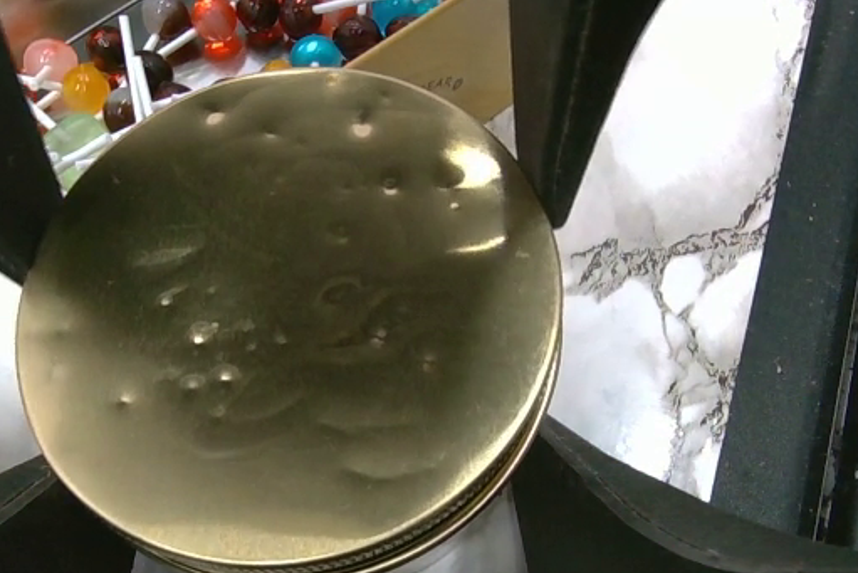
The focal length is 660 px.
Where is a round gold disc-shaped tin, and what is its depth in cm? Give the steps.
Location: (289, 328)
Edge pixels: (17, 329), (559, 329)
Size in pixels = 559 - 17 = 542 px
Real size ≈ 7.8 cm
Depth = focal length × real size / size in pixels = 660 × 7.8 / 542 = 9.5 cm
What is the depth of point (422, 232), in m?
0.098
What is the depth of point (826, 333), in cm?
16.4
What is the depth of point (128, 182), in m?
0.105
